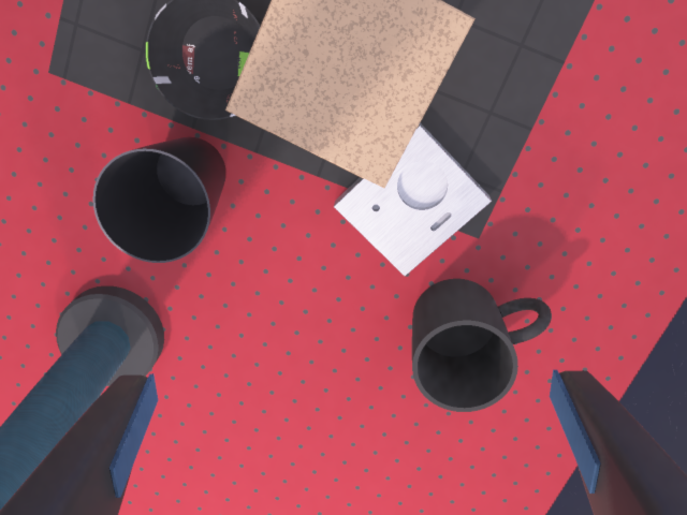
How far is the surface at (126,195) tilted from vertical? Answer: 7 degrees
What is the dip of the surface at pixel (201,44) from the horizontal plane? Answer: 0 degrees
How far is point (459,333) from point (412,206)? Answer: 4.7 inches
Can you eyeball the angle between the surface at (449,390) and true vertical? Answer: 1 degree
